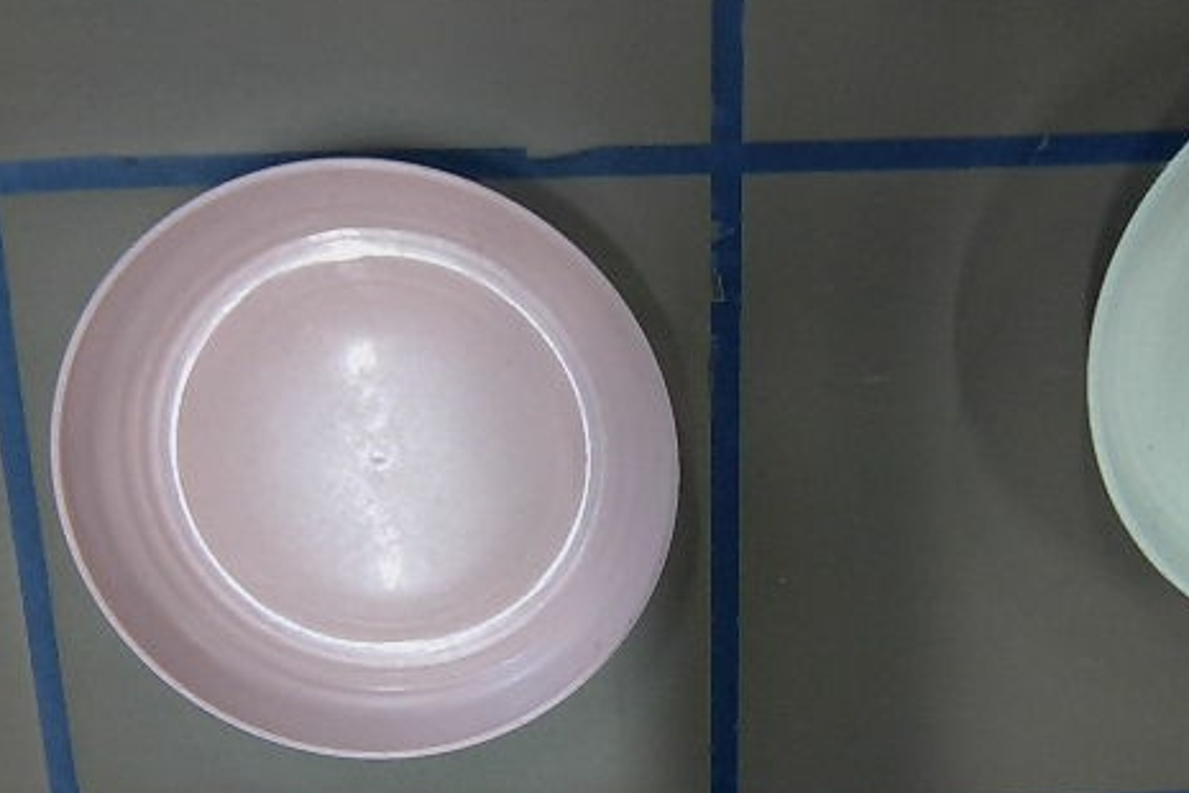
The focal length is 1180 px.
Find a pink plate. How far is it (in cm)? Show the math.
Position in the image: (366, 433)
Edges: (52, 459), (676, 459)
Size in pixels = 676 - 52 = 624 px
Real size ≈ 20.2 cm
Distance from the camera = focal length · real size / size in pixels = 1180 · 20.2 / 624 = 38.2 cm
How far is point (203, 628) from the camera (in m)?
0.398
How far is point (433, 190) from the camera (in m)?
0.372
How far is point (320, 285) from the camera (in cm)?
37.9
